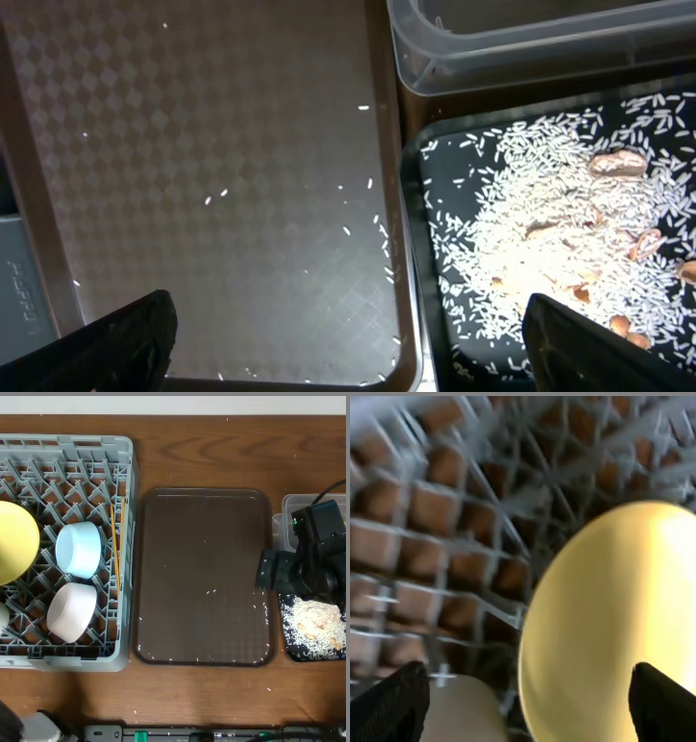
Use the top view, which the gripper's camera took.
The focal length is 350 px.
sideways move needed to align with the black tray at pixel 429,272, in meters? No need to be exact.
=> 0.05 m to the right
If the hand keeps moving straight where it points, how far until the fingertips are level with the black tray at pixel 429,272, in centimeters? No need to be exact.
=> 11 cm
